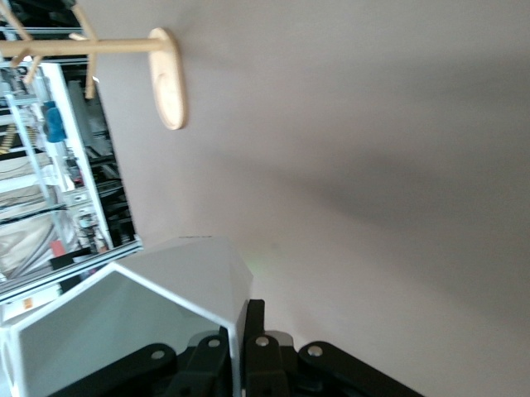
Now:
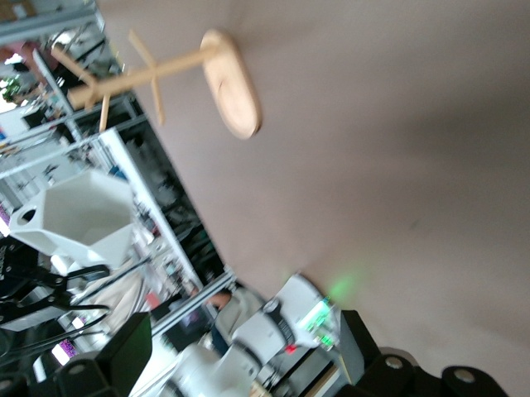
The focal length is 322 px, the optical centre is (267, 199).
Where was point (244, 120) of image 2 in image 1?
[173, 114]
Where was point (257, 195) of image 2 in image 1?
[172, 181]
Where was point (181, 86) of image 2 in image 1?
[129, 58]
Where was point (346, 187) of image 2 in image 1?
[236, 200]
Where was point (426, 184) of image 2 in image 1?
[285, 218]
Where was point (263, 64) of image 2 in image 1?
[196, 75]
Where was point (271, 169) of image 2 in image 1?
[187, 163]
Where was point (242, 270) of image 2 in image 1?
[149, 242]
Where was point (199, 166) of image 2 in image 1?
[131, 136]
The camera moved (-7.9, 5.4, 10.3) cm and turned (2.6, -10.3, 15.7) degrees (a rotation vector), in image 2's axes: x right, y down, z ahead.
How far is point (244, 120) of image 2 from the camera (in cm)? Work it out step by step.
Match in image 1: (173, 114)
Lens distortion: small
Without the rotation = (173, 114) rotated by (-2.6, 10.3, -15.7) degrees = (217, 152)
Shift in y = 152 - 120 = 32 px
Pixels from centre = 152 - 199 = -47 px
Depth = (focal length · move down - pixels from centre · move ahead) / shift = (322 · 5.4 - (-47) · 10.3) / 32 = (1738.8 - (-484.1)) / 32 = 2222.9 / 32 = 69.5 cm
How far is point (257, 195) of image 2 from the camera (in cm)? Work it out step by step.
Match in image 1: (172, 181)
Lens distortion: small
Without the rotation = (172, 181) rotated by (-2.6, 10.3, -15.7) degrees = (232, 214)
Shift in x = 232 - 257 = -25 px
Pixels from centre = 232 - 267 = -35 px
Depth = (focal length · move right - pixels from centre · move ahead) / shift = (322 · (-7.9) - (-35) · 10.3) / (-25) = (-2543.8 - (-360.5)) / (-25) = -2183.3 / (-25) = 87.3 cm
